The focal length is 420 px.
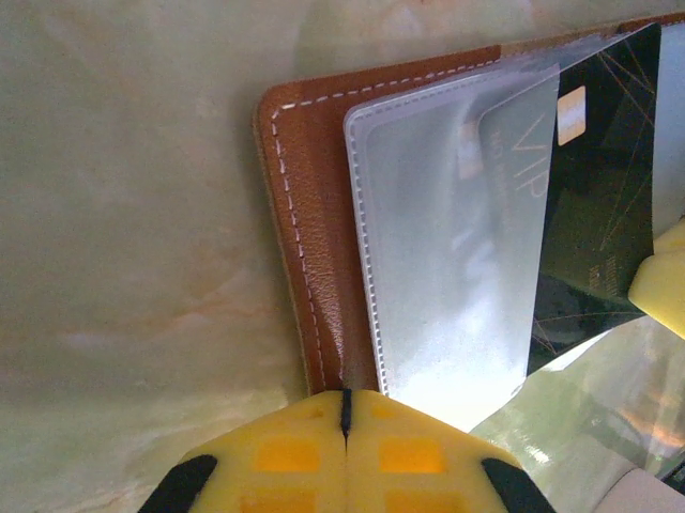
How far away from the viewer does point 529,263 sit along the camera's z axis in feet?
0.34

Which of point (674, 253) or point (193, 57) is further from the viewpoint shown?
point (674, 253)

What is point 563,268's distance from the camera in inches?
4.47

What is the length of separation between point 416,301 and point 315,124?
0.04 m

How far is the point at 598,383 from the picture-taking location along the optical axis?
7.85 inches

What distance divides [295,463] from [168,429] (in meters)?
0.03

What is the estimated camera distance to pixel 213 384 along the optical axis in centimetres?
7.9

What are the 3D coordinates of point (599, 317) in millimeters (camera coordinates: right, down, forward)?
(82, 20, 132)

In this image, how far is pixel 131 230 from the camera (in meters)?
0.06

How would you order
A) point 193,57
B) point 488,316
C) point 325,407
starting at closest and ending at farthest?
point 193,57
point 325,407
point 488,316

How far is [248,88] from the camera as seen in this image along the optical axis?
0.07m

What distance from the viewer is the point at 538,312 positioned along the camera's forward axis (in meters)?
0.12

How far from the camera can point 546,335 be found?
12.1 cm

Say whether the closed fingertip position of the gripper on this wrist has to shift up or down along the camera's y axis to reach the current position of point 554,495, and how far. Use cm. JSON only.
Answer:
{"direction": "down", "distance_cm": 9.5}

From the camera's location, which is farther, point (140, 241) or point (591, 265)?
point (591, 265)

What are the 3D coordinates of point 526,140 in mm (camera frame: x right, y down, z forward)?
(39, -25, 89)

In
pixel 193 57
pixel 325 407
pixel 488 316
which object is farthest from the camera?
pixel 488 316

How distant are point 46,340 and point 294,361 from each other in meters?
0.04

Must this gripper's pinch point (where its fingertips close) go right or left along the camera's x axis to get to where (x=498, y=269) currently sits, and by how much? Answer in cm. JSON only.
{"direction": "right", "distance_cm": 3.6}

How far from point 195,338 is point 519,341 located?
0.09 metres

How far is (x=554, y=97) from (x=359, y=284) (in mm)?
59

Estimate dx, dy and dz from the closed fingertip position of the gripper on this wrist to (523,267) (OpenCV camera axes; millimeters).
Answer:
(44, -27, 9)

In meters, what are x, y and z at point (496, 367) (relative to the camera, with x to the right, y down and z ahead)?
(0.041, 0.030, 0.113)

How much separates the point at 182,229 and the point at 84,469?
0.04 metres

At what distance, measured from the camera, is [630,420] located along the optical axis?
0.832 ft

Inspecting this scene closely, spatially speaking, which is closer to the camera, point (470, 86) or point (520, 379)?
point (470, 86)

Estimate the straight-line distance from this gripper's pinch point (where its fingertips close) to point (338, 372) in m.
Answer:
0.01
